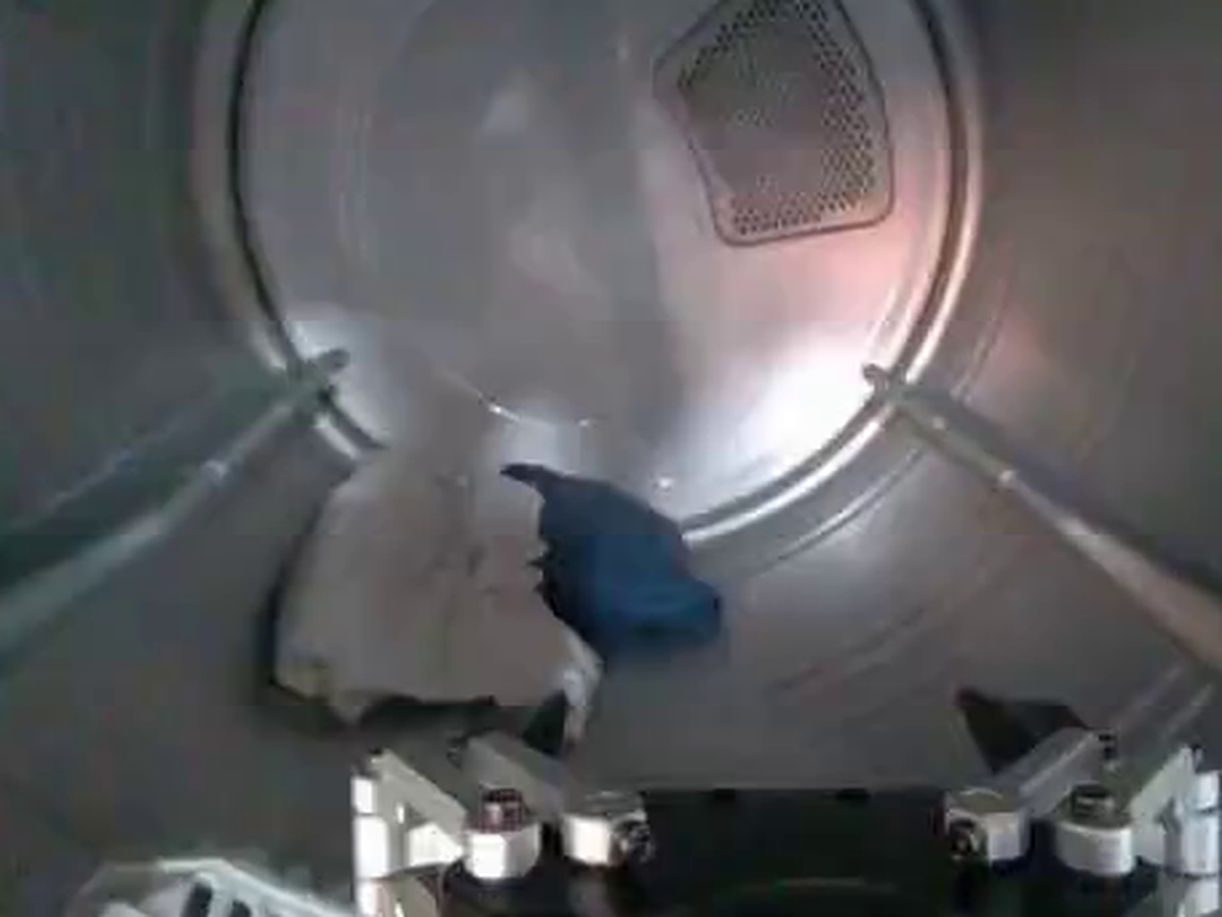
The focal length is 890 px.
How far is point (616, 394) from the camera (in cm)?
7.0
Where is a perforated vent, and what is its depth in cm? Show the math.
Pixel: (771, 92)
Opposite edges: (693, 143), (870, 68)
Apparent span = √((870 - 693)² + (143 - 68)²) = 192 px
Real span ≈ 1.4 cm
Distance = focal length · real span / apparent span = 890 · 1.4 / 192 = 6.5 cm
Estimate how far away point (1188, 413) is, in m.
0.044
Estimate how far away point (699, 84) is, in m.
0.064
